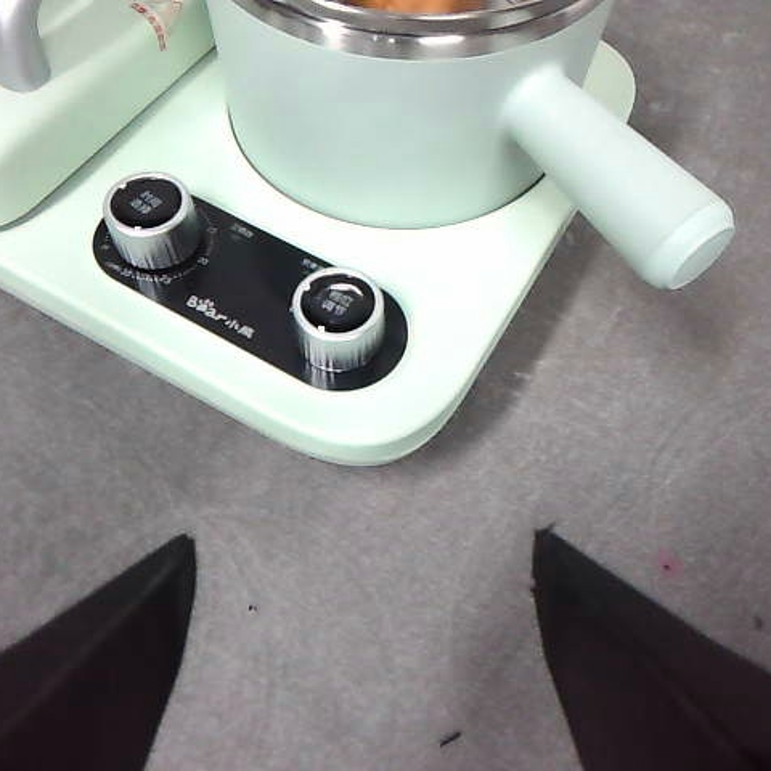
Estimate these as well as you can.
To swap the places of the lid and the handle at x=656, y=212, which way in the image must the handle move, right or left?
Left.
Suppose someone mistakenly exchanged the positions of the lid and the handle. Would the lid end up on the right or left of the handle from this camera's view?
Right.
